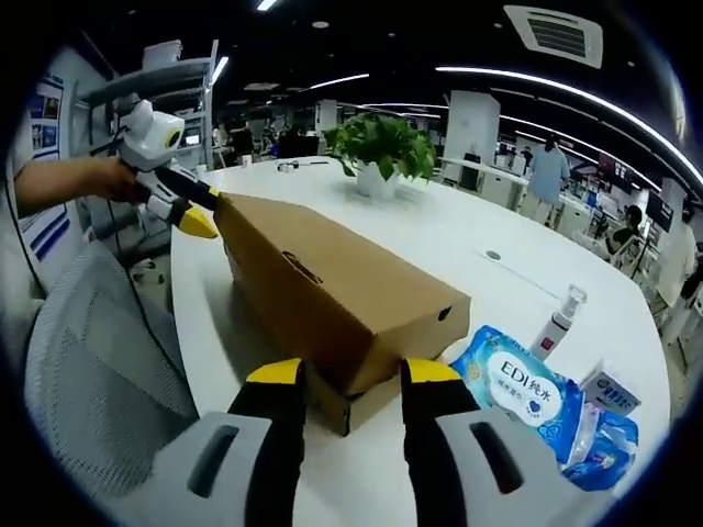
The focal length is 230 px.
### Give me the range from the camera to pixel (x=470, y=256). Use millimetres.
~457 millimetres

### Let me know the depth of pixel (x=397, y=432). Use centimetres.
~16.7 centimetres

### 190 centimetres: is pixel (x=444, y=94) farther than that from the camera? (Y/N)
Y

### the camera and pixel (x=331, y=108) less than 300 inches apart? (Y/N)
Y

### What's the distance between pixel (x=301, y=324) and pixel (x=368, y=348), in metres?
~0.045 metres

